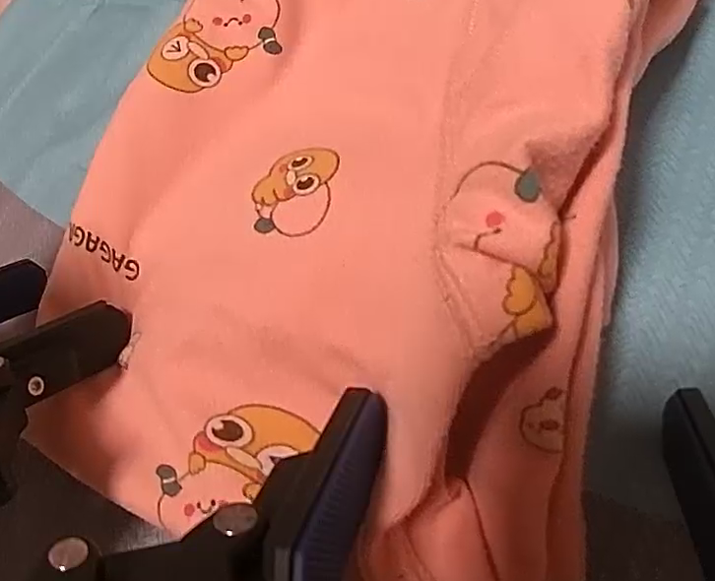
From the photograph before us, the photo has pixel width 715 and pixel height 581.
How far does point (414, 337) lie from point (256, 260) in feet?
0.160

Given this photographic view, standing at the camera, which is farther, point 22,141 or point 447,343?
point 22,141

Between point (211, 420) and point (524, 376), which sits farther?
point (211, 420)

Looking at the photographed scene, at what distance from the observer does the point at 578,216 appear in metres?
0.099

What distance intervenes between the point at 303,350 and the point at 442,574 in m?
0.053

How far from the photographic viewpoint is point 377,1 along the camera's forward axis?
0.172 metres

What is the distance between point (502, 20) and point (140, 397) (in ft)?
0.418

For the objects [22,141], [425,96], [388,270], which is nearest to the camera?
[388,270]

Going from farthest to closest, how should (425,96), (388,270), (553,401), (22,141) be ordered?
(22,141), (425,96), (388,270), (553,401)

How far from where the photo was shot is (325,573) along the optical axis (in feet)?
0.263

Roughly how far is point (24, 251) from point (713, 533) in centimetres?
26.8

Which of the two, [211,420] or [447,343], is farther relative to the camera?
[211,420]

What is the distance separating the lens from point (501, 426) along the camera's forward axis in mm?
98

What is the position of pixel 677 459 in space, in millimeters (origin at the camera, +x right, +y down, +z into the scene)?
(53, 30, 91)

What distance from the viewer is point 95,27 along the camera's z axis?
0.335 metres

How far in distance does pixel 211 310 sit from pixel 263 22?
0.099m

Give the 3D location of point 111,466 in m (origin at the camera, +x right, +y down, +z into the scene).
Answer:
(-0.067, 0.046, 0.146)

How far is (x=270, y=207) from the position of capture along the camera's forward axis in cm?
14.2

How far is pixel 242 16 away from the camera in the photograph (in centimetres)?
18.4

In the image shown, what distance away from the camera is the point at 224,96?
0.180m

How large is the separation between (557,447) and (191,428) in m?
0.084

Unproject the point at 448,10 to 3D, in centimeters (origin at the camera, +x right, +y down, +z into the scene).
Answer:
(2.2, -7.7, 15.2)

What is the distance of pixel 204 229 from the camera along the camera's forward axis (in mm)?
153
